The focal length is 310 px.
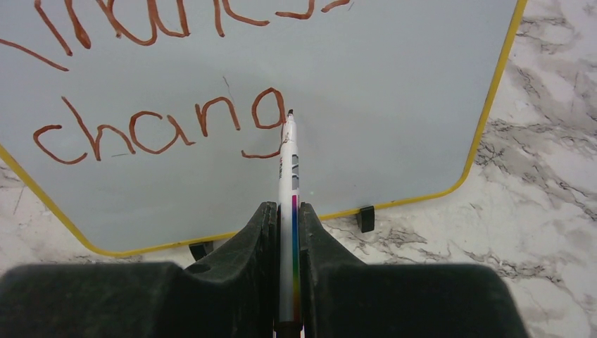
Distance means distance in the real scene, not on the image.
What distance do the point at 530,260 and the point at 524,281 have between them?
23 mm

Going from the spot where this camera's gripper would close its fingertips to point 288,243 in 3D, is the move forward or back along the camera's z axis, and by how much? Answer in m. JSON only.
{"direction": "back", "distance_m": 0.028}

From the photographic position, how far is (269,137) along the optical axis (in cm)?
22.3

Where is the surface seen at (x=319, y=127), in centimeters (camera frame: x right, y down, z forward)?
(1.4, -3.2, 22.4)

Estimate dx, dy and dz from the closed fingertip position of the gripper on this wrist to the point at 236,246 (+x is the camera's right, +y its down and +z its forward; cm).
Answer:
(-1.4, 0.3, -5.8)

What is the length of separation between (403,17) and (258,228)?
0.16 m

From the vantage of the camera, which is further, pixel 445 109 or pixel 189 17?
pixel 445 109

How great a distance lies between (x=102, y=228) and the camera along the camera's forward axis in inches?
10.00

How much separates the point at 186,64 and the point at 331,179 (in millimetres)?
141

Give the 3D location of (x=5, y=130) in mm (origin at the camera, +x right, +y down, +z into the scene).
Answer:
(-187, -26, 191)

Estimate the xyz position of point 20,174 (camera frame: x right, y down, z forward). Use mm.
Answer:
(-196, 2, 211)

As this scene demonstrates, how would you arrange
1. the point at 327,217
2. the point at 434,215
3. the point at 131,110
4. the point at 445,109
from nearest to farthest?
the point at 131,110 < the point at 445,109 < the point at 327,217 < the point at 434,215

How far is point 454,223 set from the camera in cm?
31.6

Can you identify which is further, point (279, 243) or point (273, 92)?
point (273, 92)

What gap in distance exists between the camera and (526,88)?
352mm

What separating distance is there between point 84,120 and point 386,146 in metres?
0.21

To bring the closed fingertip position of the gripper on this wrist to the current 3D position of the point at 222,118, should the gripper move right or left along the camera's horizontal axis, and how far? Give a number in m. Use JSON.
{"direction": "left", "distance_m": 0.048}

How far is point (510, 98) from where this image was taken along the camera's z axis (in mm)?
348

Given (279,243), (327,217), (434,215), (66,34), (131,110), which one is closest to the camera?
(279,243)

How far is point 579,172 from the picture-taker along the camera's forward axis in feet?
1.09

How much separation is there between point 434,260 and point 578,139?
22.2 centimetres

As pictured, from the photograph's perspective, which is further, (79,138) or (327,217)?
(327,217)

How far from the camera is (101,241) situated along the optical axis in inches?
10.34

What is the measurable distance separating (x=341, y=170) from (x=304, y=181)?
0.03m

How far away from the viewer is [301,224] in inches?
4.82

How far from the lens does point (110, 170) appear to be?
8.72 inches

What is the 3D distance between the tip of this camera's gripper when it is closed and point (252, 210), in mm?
125
